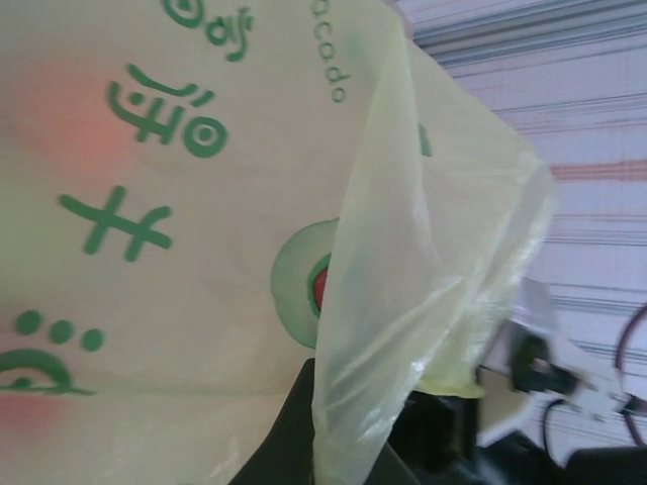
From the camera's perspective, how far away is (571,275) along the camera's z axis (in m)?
0.669

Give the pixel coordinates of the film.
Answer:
(364, 384)

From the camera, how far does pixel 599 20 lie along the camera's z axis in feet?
2.058

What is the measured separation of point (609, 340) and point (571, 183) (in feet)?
0.881

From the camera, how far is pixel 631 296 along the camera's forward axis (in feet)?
2.069

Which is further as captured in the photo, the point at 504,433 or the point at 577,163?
the point at 577,163

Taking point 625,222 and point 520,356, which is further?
point 625,222

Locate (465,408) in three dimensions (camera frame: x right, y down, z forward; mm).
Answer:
(80, 92, 214)

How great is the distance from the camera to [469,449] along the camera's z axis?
19.8 centimetres

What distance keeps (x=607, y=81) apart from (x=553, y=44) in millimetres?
106

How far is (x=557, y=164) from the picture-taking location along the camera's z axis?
67.2 cm

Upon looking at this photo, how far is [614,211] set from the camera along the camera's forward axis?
0.636 m

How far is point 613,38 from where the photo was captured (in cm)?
62.3

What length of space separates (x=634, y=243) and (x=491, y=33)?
429mm

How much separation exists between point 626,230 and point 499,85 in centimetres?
32.5

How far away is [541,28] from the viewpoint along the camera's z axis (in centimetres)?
66.6

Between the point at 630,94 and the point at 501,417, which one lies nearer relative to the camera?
the point at 501,417

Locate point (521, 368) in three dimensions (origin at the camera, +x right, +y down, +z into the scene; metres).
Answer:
(0.097, 0.061, 0.187)
